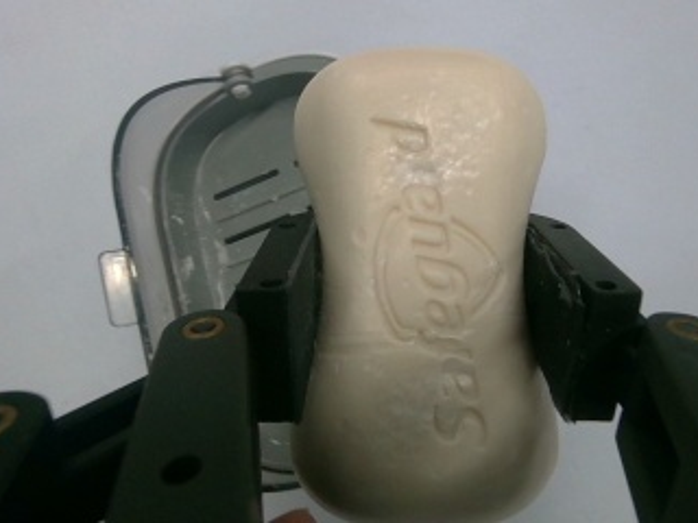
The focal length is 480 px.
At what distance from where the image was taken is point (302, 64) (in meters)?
0.15

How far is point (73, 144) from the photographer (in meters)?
0.20

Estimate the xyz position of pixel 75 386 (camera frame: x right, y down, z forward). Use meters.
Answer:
(-0.099, 0.046, 0.180)

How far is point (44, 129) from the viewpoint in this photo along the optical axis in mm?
199

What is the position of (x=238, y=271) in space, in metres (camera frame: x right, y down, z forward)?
(-0.035, 0.003, 0.157)

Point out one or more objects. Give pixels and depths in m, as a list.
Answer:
- soap dish (199, 205): 0.161 m
- soap bar (428, 295): 0.077 m

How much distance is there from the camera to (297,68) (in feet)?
0.48

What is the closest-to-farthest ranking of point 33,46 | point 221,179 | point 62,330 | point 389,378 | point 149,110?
1. point 389,378
2. point 149,110
3. point 221,179
4. point 62,330
5. point 33,46

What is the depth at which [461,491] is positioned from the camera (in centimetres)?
7.1

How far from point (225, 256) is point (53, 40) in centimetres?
13.1

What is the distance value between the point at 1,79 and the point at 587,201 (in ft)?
0.80

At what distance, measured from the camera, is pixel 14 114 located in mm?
201

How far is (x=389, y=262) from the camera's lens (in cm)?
7.9

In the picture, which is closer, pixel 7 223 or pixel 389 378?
pixel 389 378

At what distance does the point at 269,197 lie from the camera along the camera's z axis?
0.16 m

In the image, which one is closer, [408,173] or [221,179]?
[408,173]

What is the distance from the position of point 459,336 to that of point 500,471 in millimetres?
22

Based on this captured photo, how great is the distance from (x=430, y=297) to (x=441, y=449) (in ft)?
0.08
